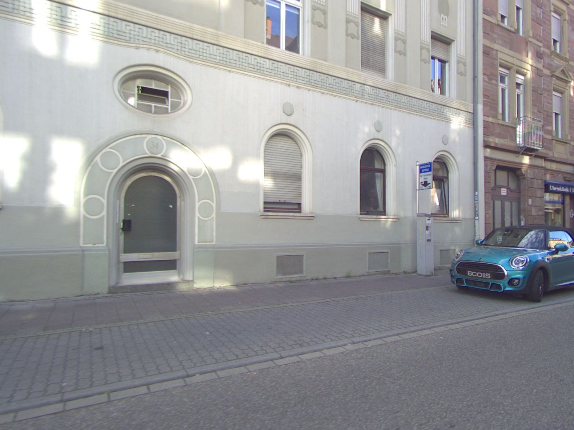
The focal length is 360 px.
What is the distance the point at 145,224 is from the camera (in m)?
7.51

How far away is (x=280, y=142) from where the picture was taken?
9016mm

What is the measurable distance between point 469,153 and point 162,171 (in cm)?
1017

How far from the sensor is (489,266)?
6814mm

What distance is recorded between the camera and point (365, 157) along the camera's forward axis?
42.6ft

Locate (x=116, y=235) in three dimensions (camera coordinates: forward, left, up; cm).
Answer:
(721, 337, -38)

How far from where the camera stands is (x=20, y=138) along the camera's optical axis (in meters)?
6.32

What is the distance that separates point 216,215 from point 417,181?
6067 millimetres

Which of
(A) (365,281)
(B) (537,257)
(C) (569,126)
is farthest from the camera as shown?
(C) (569,126)

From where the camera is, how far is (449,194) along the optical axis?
472 inches

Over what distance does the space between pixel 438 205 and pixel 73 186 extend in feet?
39.3

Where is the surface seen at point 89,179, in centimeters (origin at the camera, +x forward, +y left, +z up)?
(677, 366, 63)

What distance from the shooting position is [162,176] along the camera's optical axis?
25.1 ft

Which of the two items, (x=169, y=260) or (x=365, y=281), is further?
(x=365, y=281)

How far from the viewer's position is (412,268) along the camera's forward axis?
1067 cm

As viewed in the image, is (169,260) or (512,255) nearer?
(512,255)

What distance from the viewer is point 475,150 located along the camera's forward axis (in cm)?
1228

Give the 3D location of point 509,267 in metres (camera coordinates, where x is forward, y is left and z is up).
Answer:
(6.63, -4.21, -0.96)

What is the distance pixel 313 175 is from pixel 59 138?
543 cm

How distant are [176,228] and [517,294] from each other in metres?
7.09

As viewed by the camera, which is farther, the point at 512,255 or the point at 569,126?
the point at 569,126

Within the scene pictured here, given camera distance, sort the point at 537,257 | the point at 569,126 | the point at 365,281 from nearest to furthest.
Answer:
the point at 537,257 < the point at 365,281 < the point at 569,126

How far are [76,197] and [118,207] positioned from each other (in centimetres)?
78
